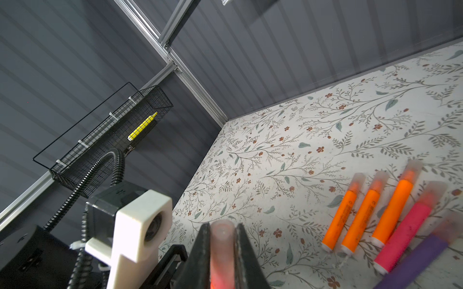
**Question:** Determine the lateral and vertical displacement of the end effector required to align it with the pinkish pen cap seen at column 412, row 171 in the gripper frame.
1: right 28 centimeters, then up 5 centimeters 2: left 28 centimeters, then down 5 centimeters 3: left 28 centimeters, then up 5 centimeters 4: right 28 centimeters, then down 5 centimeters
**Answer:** 4

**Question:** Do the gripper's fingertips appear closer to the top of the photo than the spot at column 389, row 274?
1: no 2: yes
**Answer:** 2

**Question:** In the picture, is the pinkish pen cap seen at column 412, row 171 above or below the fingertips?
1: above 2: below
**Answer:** 1

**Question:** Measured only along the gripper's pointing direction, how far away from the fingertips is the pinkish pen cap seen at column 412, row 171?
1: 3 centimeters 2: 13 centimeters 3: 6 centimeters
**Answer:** 2

